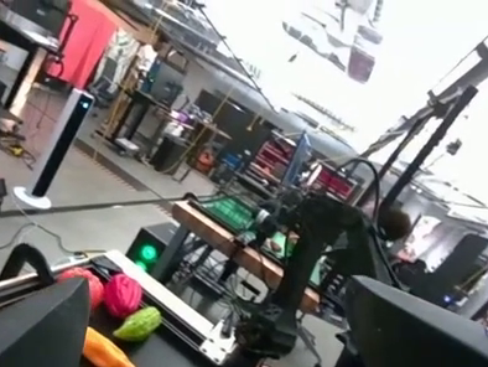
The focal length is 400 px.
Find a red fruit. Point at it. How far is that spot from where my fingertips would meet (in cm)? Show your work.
Where the fingertips would meet: pixel (223, 297), depth: about 11.0 cm
Red fruit: pixel (124, 289), depth: about 75.6 cm
Forward = object depth - fingertip depth = 75.6 - 11.0 = 64.6 cm
Right of the fingertips: about -12.6 cm
Down from the fingertips: about 9.9 cm
Total distance = sqrt(forward^2 + right^2 + down^2) = sqrt(64.6^2 + (-12.6)^2 + 9.9^2) = 66.6 cm
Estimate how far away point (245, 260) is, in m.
1.791
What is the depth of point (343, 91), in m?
4.899
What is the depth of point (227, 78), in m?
5.367
